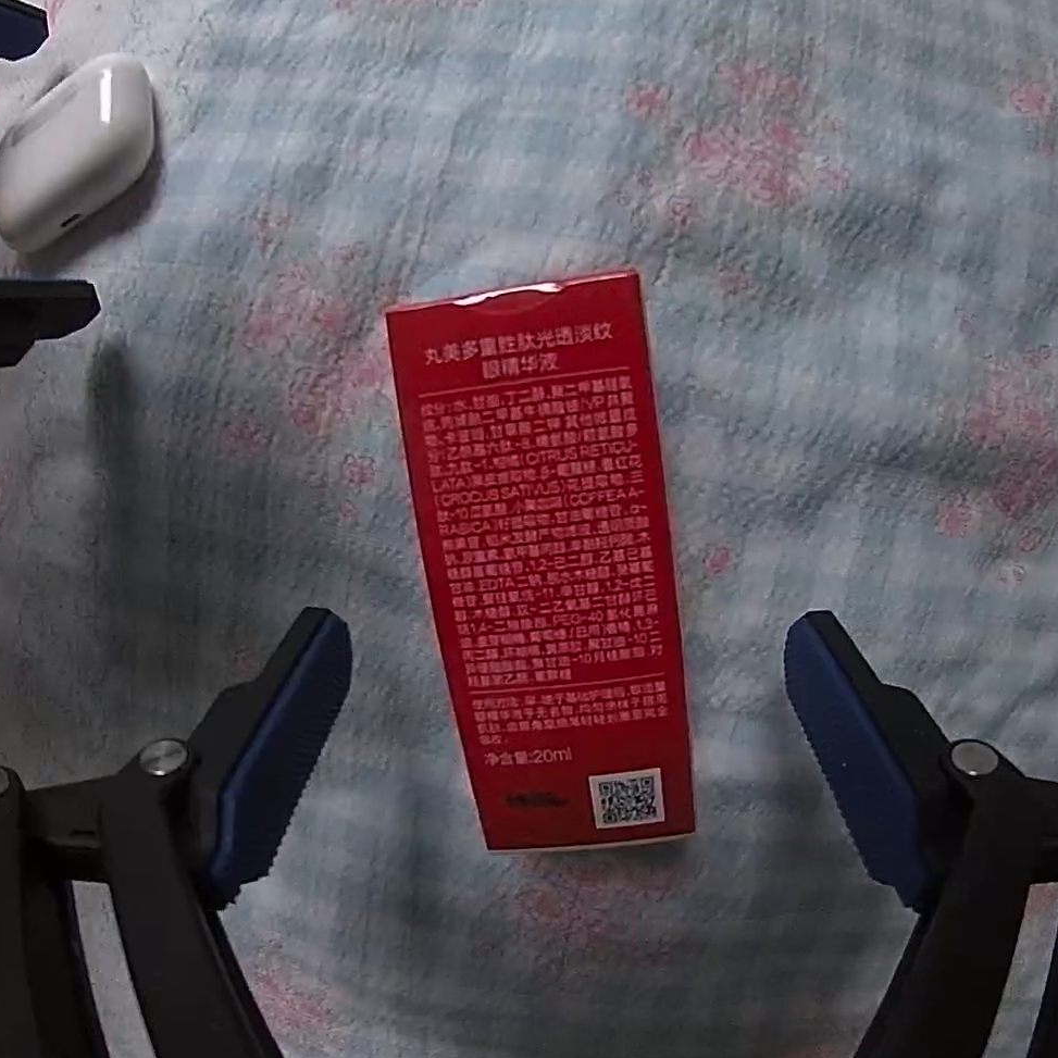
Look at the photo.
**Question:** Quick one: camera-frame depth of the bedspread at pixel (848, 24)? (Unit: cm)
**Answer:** 13.5 centimetres

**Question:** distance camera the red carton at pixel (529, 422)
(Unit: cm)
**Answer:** 10.3 centimetres

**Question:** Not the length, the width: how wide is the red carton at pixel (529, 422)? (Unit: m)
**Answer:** 0.039 metres

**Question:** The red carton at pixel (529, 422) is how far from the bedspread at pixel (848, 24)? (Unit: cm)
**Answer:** 13.5 centimetres

